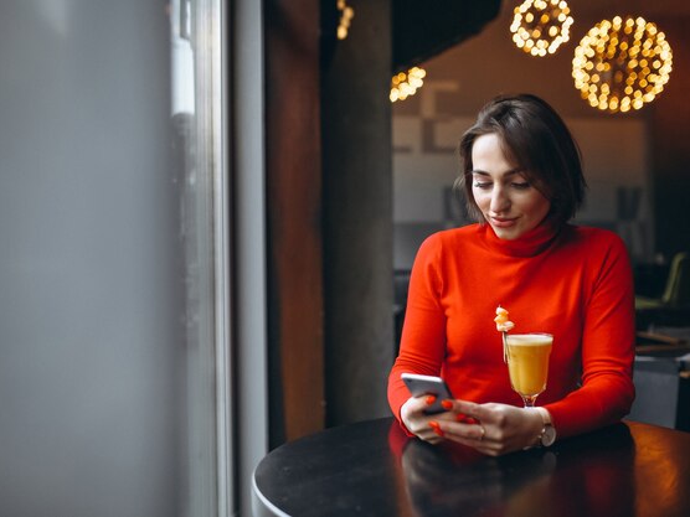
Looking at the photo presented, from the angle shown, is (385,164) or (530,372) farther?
(385,164)

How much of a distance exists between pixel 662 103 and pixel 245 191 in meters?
6.22

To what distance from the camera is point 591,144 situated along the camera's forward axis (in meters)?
6.91

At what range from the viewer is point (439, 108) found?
6.17 metres

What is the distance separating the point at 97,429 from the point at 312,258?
1.04 m

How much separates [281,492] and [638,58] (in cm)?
418

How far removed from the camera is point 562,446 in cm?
119

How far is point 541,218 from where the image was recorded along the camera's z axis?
144 centimetres

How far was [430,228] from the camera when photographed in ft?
19.9

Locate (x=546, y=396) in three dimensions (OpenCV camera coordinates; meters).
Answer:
(0.40, 0.27, 1.42)

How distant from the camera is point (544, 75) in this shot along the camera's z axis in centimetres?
621

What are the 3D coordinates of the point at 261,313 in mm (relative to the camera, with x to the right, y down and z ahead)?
(-262, 171, 2252)

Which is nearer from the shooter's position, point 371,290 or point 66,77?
point 66,77

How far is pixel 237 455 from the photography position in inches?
88.7

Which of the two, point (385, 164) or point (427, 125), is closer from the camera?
point (385, 164)

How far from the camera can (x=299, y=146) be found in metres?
2.30

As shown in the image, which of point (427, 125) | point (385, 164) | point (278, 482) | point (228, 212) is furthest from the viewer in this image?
point (427, 125)

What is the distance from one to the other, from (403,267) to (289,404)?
2.73 m

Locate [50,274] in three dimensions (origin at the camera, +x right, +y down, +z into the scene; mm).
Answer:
(-513, 28, 1254)

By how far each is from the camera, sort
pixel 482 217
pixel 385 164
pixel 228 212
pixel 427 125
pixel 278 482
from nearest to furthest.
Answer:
pixel 278 482 → pixel 482 217 → pixel 228 212 → pixel 385 164 → pixel 427 125

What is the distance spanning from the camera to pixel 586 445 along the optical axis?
120cm

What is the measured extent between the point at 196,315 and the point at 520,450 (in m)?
1.11

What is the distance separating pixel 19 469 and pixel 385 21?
79.3 inches
